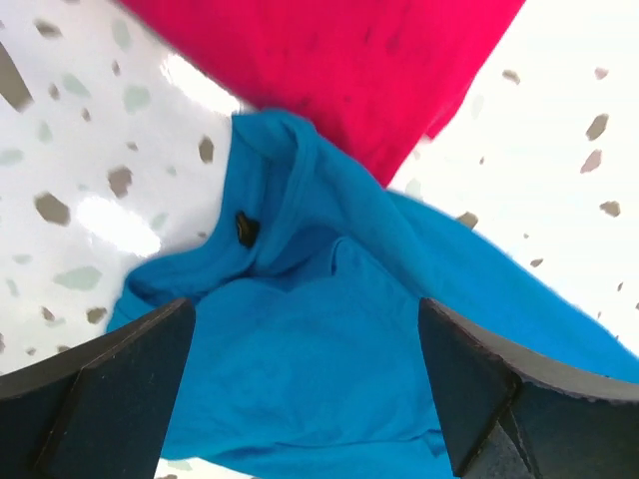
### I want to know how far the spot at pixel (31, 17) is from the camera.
19.0cm

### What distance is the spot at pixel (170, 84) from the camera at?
20.7cm

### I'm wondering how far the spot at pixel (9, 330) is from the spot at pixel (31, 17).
16.9cm

